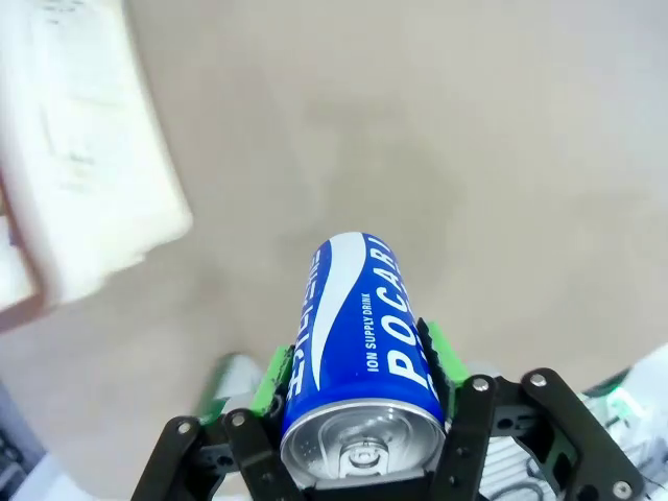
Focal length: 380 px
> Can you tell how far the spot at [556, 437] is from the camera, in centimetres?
8.2 centimetres.
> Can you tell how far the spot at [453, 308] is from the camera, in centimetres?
35.9 centimetres.
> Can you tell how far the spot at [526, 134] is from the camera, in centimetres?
31.2 centimetres.
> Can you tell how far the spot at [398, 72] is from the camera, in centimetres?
29.7 centimetres.
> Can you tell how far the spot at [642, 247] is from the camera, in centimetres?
34.5 centimetres.
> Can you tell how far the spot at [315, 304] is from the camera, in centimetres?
14.9 centimetres.
